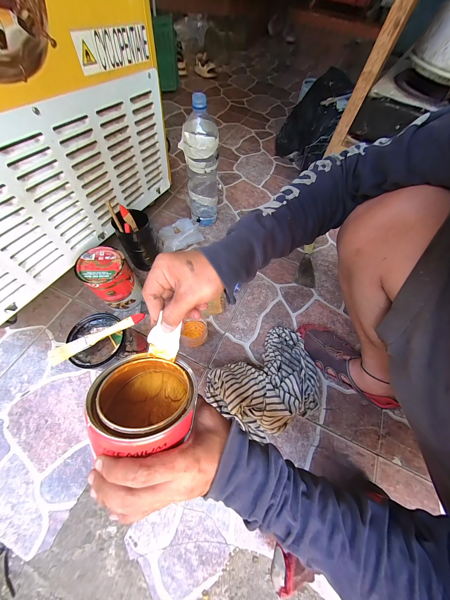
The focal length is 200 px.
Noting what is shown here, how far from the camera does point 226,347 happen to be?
0.502m

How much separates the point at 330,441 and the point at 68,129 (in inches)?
30.61

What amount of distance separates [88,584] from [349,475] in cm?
49.7

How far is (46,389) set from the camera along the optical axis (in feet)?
1.463

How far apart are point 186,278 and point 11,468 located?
54.3cm

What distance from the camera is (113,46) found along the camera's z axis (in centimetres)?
34.7

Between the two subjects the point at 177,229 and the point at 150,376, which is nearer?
the point at 150,376

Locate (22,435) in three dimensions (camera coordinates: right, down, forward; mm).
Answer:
(-414, 278, 409)

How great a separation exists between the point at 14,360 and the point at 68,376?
0.144 metres

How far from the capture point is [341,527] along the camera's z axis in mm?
184

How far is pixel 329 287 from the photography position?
606mm

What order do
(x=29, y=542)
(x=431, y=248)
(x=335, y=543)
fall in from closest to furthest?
(x=335, y=543) → (x=431, y=248) → (x=29, y=542)

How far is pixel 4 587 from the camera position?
0.349 m

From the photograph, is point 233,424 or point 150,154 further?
point 150,154

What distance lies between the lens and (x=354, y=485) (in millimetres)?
396

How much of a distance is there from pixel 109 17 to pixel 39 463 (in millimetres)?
885

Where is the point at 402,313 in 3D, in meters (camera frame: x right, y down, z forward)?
(0.208, 0.016, 0.235)

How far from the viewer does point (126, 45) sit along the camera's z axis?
0.368 meters

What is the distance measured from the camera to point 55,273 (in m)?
0.438

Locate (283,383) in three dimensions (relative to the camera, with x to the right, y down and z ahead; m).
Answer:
(0.118, 0.167, 0.400)

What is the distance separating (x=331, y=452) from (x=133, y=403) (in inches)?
16.62

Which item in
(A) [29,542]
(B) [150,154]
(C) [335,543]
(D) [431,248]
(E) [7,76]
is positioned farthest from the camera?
(B) [150,154]

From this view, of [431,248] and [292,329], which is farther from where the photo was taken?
[292,329]
